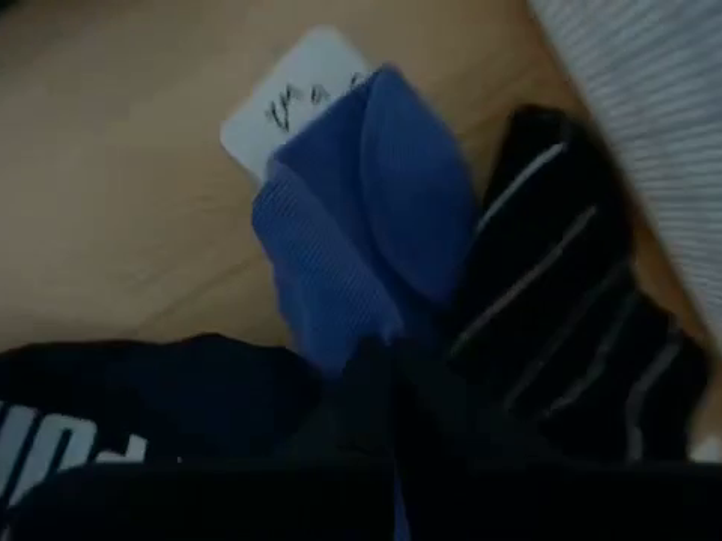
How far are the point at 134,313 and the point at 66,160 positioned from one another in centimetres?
5.2

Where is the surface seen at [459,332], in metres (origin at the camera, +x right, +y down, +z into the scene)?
(0.028, 0.018, 0.138)

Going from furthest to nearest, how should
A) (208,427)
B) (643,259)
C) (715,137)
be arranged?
(643,259) → (208,427) → (715,137)

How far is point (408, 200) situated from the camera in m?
0.132

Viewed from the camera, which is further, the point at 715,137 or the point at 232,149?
the point at 232,149

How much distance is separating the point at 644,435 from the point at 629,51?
0.108m

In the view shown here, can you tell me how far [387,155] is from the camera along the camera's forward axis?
13.0cm

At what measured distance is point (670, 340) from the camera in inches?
5.93

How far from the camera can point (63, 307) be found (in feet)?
0.496

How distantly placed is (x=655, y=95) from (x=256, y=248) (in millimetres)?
122

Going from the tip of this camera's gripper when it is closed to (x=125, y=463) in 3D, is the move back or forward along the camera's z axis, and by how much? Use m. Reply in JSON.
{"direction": "back", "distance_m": 0.074}

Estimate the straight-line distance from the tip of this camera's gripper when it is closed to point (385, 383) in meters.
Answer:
0.028

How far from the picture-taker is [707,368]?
0.152 meters

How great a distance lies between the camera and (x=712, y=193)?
0.427ft

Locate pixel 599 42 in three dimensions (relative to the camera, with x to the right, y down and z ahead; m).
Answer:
(0.067, -0.064, 0.138)

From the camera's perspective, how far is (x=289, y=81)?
156mm

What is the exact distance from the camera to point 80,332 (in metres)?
0.152

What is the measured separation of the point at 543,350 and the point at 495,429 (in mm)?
87

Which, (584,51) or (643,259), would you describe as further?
(643,259)

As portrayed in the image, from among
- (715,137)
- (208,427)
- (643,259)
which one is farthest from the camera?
(643,259)

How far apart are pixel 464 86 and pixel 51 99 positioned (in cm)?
13.1

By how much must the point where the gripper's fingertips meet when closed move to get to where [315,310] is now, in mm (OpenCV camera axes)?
(-19, -10, 12)

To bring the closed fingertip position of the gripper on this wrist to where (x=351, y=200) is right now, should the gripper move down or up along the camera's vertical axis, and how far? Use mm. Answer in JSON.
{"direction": "up", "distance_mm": 38}

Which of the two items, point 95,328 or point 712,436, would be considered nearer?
point 95,328

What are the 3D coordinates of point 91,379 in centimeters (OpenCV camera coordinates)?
(-8.1, 3.3, 14.3)

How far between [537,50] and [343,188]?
3.58 inches

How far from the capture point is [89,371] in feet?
0.473
